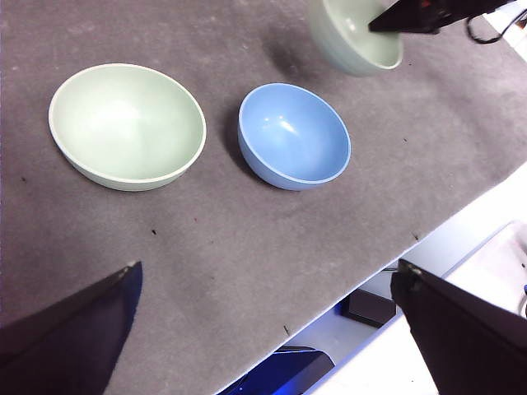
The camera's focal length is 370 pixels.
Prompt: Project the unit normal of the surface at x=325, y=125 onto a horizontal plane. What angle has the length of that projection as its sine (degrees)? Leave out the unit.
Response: 58

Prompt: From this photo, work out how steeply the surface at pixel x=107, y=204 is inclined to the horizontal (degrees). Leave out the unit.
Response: 0

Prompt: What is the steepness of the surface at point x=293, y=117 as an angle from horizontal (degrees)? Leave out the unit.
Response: 51

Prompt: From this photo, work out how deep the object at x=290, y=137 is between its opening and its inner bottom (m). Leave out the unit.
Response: 0.050

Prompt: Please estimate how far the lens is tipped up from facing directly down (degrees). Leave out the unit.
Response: 35

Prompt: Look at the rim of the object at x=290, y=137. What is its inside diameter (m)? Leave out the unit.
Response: 0.133

